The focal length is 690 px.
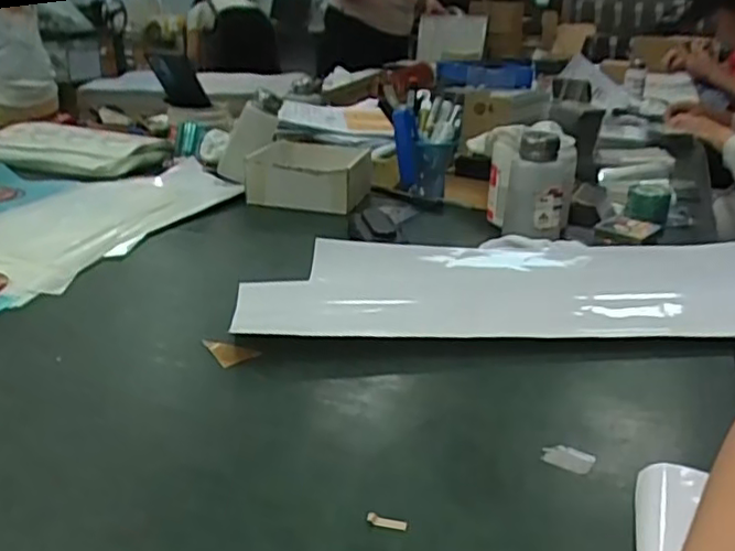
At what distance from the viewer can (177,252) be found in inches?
27.48

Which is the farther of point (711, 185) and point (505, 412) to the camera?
point (711, 185)

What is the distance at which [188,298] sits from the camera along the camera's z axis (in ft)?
2.012

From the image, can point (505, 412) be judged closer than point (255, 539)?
No

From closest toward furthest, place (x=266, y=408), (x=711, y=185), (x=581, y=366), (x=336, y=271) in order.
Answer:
(x=266, y=408) → (x=581, y=366) → (x=336, y=271) → (x=711, y=185)

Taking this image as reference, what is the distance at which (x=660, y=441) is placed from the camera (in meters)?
0.430

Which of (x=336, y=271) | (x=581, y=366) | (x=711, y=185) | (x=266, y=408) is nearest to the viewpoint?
(x=266, y=408)

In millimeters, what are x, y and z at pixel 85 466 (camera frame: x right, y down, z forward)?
(-166, 113, 410)

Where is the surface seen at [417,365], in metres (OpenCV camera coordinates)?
(0.038, 0.068, 0.521)

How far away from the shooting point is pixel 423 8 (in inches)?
81.25

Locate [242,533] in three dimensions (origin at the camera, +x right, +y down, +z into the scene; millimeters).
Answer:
(-65, 136, 364)

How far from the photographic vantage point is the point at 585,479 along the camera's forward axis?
1.333 ft

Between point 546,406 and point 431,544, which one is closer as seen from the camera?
point 431,544

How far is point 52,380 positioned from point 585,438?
0.371 metres

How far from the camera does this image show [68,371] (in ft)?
1.657

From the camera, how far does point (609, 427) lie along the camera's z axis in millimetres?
452

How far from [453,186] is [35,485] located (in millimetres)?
651

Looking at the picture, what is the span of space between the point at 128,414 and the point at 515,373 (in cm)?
27.7

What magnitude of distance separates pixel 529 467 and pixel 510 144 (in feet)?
1.417

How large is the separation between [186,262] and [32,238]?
180mm

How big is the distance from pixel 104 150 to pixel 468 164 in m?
0.506

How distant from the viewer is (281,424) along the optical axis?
1.460 feet

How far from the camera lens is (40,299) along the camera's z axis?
609 millimetres
